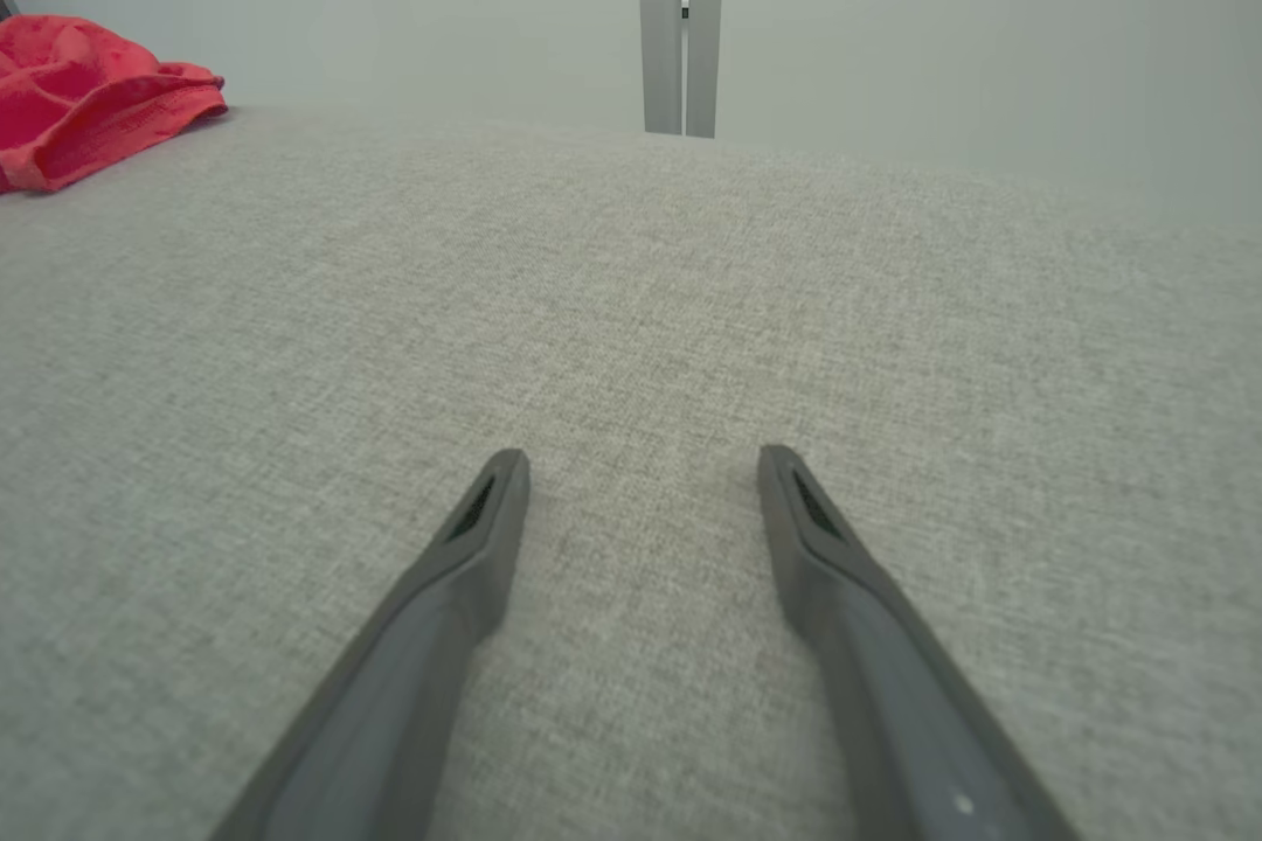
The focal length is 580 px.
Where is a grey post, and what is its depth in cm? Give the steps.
Position in the image: (684, 63)
Edges: (642, 69), (718, 69)
Apparent span = 718 - 642 = 76 px
Real span: about 7.4 cm
Depth = focal length * real span / apparent span = 580 * 7.4 / 76 = 56.5 cm
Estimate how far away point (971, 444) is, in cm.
10.8
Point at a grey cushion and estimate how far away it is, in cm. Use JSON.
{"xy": [622, 293], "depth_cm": 14.6}
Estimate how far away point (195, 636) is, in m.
0.089
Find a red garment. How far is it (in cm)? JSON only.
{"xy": [15, 94], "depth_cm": 26.3}
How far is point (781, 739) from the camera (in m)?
0.076
